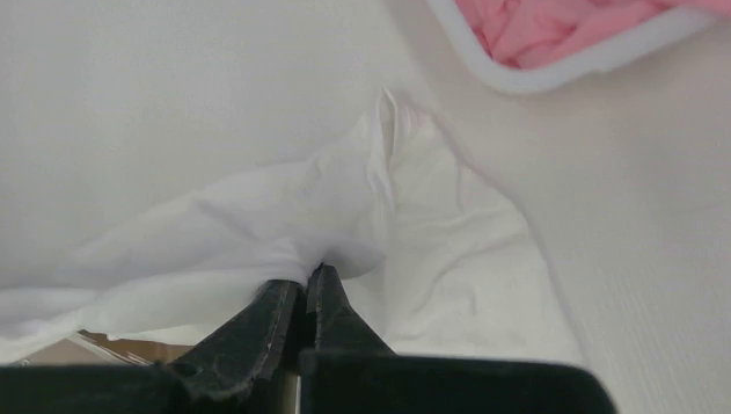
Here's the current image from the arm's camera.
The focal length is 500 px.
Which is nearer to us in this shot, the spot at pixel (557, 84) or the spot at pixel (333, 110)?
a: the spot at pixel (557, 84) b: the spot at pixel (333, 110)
a
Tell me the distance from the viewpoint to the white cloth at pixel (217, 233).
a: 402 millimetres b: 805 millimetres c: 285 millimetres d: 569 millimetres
a
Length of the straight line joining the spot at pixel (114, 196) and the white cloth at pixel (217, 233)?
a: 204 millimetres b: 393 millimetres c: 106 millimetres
c
